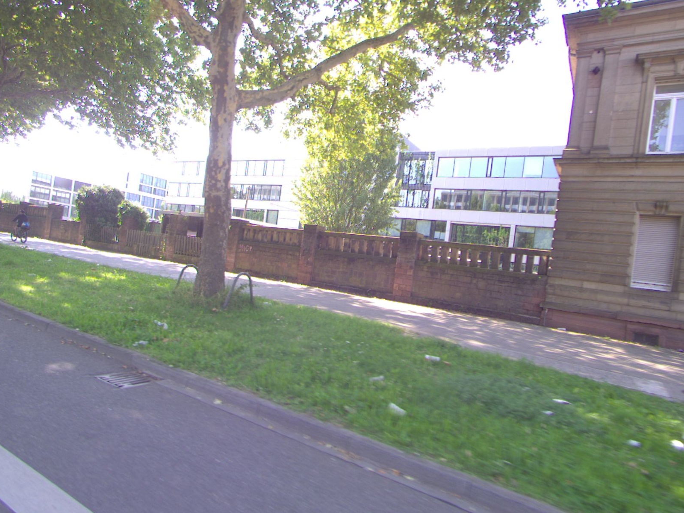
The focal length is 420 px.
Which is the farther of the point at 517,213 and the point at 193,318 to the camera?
the point at 517,213

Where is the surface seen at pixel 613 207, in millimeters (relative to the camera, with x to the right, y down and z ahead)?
(8234, -1422, 12574)

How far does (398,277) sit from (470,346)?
25.3ft

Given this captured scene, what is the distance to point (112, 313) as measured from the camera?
7.07m

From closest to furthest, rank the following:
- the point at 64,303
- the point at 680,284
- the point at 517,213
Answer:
the point at 64,303
the point at 680,284
the point at 517,213

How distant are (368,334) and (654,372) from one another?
567 cm

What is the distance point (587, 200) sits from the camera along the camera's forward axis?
1303 cm

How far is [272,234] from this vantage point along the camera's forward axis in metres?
20.1

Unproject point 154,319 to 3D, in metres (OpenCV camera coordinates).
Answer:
(-3.13, 1.02, 7.12)

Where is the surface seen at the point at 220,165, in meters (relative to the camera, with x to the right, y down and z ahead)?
(-2.62, -1.89, 9.27)

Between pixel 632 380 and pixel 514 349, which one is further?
pixel 514 349

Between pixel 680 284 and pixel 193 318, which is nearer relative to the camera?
pixel 193 318

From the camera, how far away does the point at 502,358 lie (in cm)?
695

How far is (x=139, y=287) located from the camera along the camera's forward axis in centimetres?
1075

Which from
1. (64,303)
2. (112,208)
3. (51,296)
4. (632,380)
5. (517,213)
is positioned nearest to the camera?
(632,380)

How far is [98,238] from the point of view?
2762 centimetres

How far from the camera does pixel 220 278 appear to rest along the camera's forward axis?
9369mm

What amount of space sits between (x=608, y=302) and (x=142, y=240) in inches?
923

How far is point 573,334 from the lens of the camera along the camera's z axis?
12.3 meters

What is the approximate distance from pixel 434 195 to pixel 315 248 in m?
36.4

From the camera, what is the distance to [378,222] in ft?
107

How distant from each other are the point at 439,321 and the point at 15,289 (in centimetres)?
966

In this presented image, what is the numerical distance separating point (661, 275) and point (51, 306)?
15.0 metres
